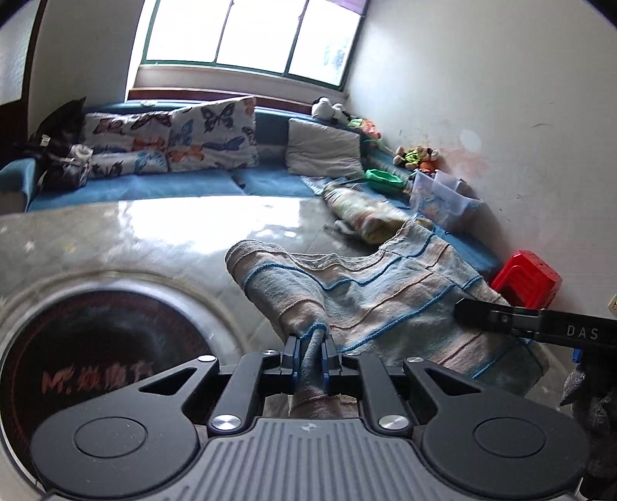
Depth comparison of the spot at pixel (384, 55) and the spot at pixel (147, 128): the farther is the spot at pixel (384, 55).
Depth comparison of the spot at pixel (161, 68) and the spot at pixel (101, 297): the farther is the spot at pixel (161, 68).
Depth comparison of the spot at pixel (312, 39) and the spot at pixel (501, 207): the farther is the spot at pixel (312, 39).
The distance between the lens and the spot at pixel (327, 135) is 6.3ft.
